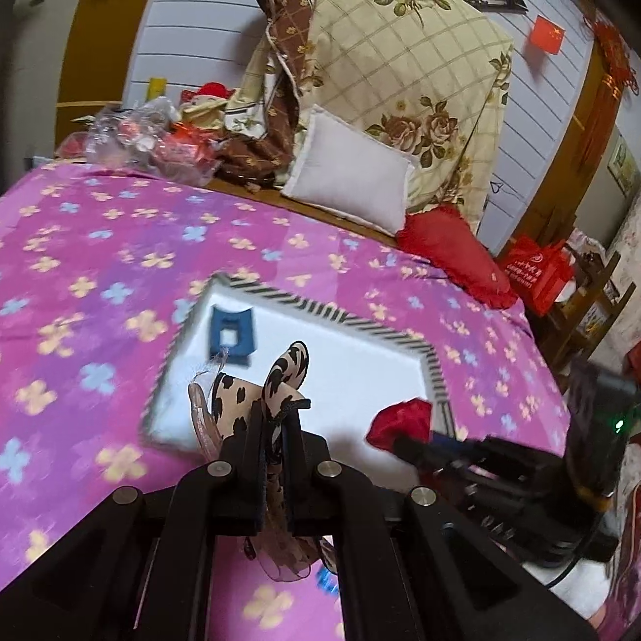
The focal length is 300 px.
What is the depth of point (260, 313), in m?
0.385
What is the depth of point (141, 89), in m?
0.751
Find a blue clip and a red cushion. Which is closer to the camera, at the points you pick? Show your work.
Blue clip: at (240, 321), depth ≈ 33.2 cm
Red cushion: at (438, 234), depth ≈ 77.0 cm
Depths: 33.2 < 77.0
Closer to the camera: blue clip
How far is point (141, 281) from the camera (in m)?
0.369
